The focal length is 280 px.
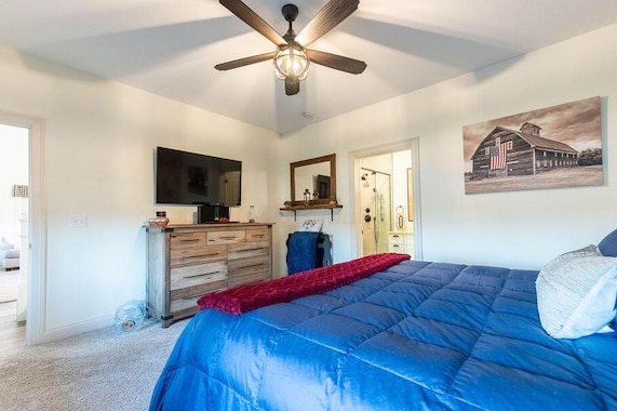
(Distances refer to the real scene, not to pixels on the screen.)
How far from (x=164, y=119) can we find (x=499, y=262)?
3.95m

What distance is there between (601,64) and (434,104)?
4.18ft

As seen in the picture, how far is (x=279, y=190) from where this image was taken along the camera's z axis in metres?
4.68

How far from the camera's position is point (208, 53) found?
2.51 meters

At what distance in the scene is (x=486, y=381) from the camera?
0.68 meters

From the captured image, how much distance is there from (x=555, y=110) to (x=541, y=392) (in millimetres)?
2761

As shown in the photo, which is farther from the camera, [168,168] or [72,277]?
[168,168]

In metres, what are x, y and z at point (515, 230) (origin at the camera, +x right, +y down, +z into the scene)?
(1.95, 0.24, 2.69)

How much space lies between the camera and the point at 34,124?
2.48 m

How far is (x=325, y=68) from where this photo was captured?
2828mm

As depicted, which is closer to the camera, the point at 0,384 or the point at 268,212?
the point at 0,384

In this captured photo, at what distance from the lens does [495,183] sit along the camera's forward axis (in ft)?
9.09

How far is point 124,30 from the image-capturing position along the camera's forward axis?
2.20m

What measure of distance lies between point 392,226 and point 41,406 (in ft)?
15.6

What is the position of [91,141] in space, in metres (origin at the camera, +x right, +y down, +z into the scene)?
(-2.18, -0.64, 2.79)

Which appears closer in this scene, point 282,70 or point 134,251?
point 282,70

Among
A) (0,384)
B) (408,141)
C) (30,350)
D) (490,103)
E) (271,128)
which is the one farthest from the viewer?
(271,128)

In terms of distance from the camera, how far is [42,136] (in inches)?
98.9

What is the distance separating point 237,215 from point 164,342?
6.54 feet

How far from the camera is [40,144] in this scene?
8.19 ft

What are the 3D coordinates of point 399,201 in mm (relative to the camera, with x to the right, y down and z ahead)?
(1641, -63, 5157)

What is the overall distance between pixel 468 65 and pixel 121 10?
9.84ft

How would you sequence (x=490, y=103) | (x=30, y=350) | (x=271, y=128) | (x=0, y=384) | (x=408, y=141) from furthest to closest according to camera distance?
1. (x=271, y=128)
2. (x=408, y=141)
3. (x=490, y=103)
4. (x=30, y=350)
5. (x=0, y=384)
